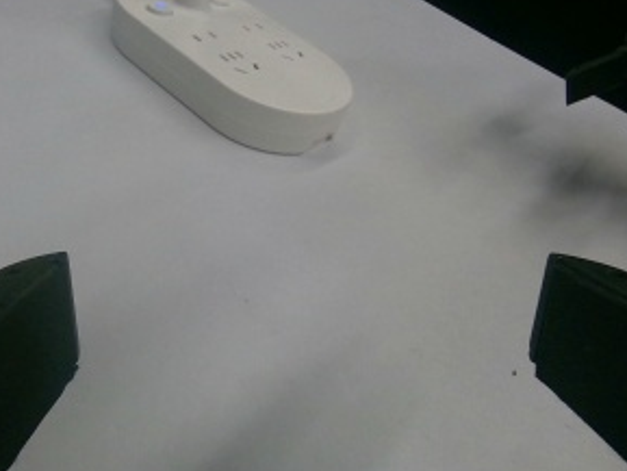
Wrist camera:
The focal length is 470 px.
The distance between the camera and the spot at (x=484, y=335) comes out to 9.4 inches.
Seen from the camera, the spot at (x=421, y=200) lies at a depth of 11.8 inches.
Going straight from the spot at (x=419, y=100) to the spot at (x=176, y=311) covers 11.3 inches.
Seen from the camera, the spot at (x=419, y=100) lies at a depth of 15.5 inches.
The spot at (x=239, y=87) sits 10.1 inches from the camera.
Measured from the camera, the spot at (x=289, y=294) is 8.4 inches away.
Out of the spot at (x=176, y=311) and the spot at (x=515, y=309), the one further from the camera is the spot at (x=515, y=309).
